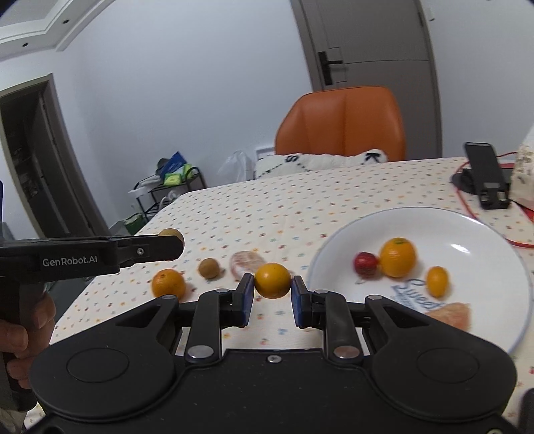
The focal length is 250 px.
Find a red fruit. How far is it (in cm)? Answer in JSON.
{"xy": [366, 264], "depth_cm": 22.4}
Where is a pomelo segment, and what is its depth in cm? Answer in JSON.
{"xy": [245, 262], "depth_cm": 28.2}
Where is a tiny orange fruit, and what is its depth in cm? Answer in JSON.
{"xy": [437, 281], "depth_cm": 18.1}
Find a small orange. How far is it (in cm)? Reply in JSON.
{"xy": [273, 279], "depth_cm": 12.9}
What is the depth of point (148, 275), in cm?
33.7
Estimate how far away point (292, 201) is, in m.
0.433
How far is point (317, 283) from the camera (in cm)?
21.1
